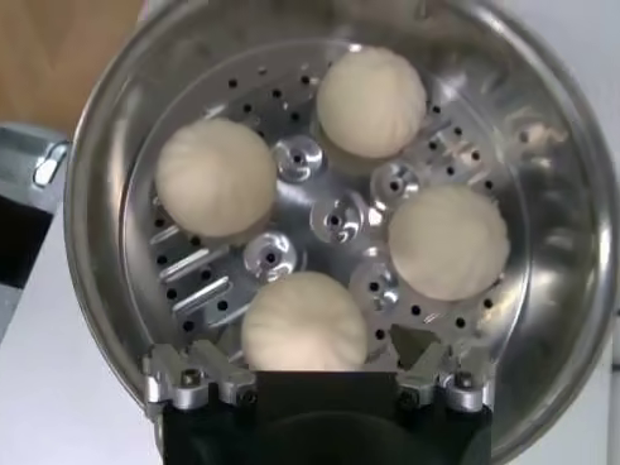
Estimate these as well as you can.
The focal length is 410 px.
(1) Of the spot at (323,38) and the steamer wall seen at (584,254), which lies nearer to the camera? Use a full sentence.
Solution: In this photo, of the spot at (323,38) and the steamer wall seen at (584,254), the one closer to the camera is the steamer wall seen at (584,254).
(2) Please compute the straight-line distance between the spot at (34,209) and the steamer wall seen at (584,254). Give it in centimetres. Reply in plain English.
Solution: Straight-line distance, the spot at (34,209) to the steamer wall seen at (584,254): 99.9 cm.
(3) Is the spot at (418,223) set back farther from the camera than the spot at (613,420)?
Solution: No
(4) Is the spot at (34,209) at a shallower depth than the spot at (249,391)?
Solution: No
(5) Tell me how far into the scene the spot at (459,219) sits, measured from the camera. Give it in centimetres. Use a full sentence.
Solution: Relative to the camera, the spot at (459,219) sits at a depth of 24.7 cm.
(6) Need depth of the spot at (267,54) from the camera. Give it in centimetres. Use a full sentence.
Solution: Along the camera's viewing axis, the spot at (267,54) is 30.8 cm out.
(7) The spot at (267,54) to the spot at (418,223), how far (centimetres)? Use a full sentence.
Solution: Taking depth into account, the spot at (267,54) and the spot at (418,223) are 16.9 cm apart.
